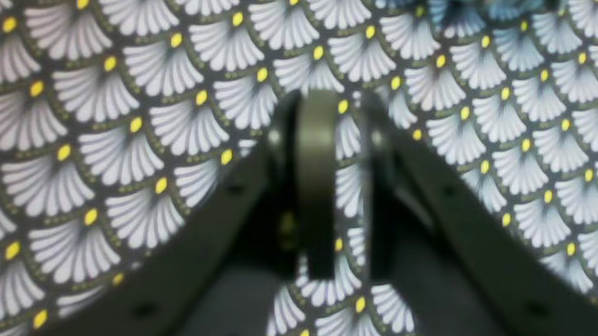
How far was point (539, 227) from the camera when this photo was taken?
0.214 metres

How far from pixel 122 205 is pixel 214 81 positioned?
0.062 metres

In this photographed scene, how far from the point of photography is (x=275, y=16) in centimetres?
20.4

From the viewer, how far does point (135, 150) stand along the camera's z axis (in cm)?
18.9

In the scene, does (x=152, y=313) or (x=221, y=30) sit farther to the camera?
(x=221, y=30)

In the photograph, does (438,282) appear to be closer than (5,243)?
Yes

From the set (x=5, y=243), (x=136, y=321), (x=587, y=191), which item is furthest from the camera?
(x=587, y=191)

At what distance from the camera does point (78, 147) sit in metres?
0.186

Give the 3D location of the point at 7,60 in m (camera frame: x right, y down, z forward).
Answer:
(-0.112, -0.042, 0.187)

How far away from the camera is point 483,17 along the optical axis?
8.64 inches

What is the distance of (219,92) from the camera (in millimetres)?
196

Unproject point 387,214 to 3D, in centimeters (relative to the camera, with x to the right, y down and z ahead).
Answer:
(1.8, 0.9, 8.9)

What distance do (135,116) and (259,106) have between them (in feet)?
0.162

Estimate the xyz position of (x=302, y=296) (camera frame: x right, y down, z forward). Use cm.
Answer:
(0.2, 5.3, 19.3)

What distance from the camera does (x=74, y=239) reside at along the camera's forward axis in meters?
0.182

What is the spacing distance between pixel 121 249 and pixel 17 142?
0.056 metres

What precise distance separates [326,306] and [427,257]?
0.409ft

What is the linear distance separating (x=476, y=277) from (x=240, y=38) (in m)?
0.164

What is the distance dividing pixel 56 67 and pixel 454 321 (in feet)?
0.591

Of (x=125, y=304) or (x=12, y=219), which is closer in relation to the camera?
(x=125, y=304)

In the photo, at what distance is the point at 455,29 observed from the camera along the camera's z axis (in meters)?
0.216

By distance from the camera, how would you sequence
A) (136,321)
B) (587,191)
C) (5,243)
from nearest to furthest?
(136,321) < (5,243) < (587,191)

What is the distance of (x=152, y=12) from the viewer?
19.6cm
